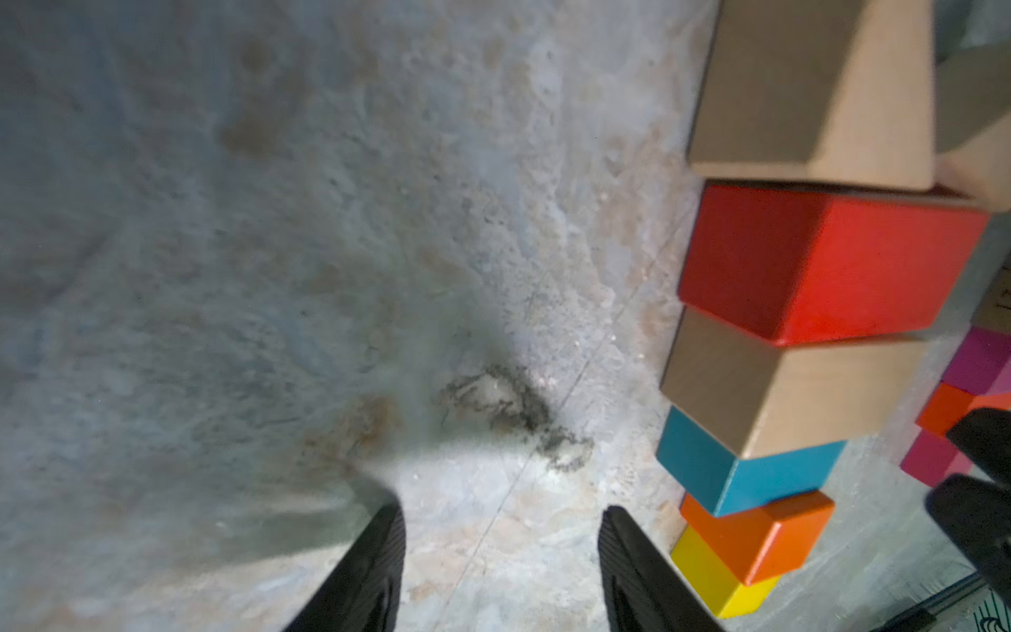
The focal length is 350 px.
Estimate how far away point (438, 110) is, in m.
0.064
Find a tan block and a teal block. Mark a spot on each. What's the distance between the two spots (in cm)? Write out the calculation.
Tan block: pixel (777, 400), depth ≈ 8.3 cm
Teal block: pixel (732, 483), depth ≈ 9.9 cm
Difference in the image plane ≈ 2.5 cm
Depth difference = 9.9 - 8.3 = 1.6 cm
Total distance = √(difference in the image plane² + depth difference²) = √(2.5² + 1.6²) = 3.0 cm
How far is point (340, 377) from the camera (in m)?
0.077
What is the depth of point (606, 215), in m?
0.083
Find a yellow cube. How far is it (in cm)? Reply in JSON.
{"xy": [732, 600], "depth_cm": 12.8}
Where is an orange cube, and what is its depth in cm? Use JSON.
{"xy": [763, 541], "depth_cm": 10.9}
